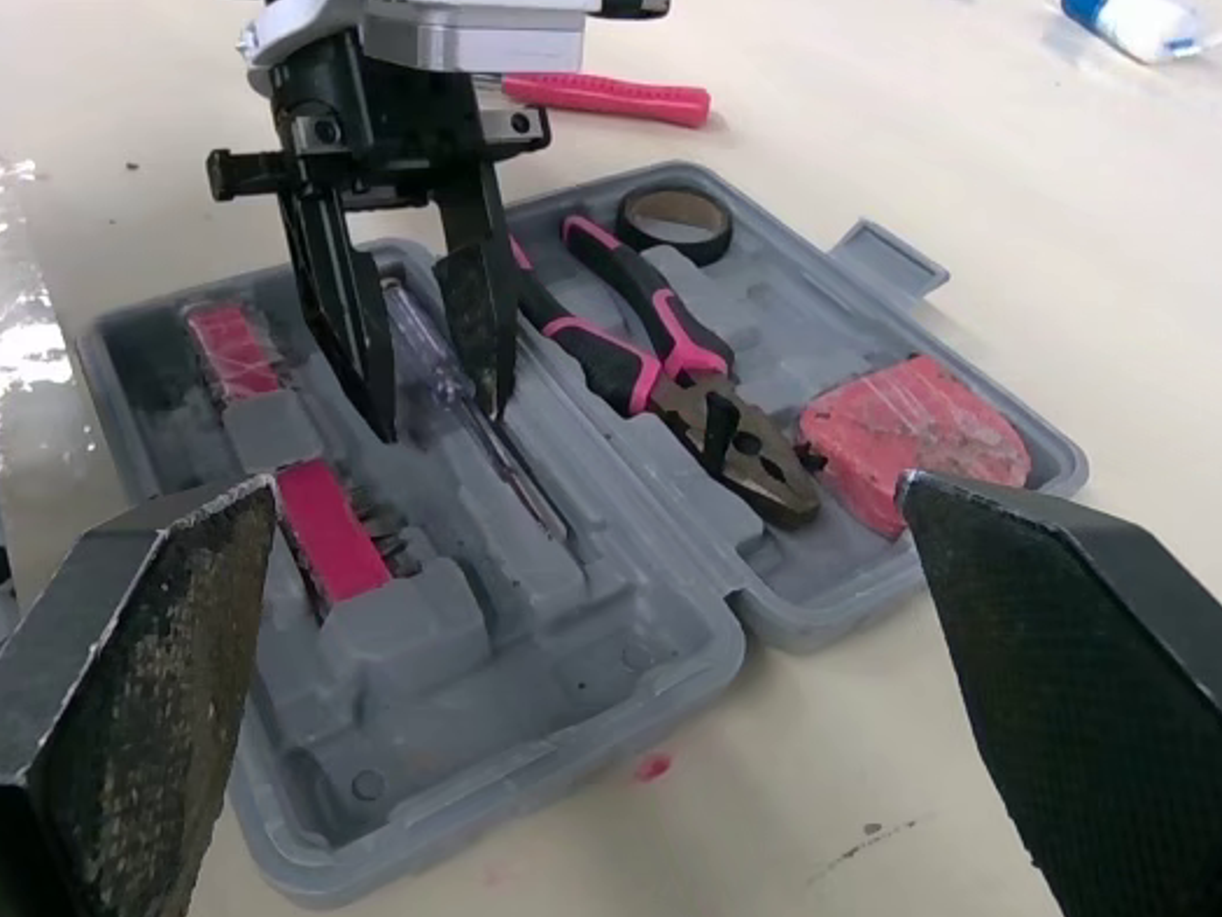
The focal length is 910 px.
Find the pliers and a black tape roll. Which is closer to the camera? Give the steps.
Pliers: at (684, 388), depth ≈ 27.4 cm
Black tape roll: at (679, 215), depth ≈ 35.2 cm
Comparison: 27.4 < 35.2
Closer to the camera: pliers
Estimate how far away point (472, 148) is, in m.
0.24
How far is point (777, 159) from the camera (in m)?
0.43
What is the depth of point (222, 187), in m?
0.24
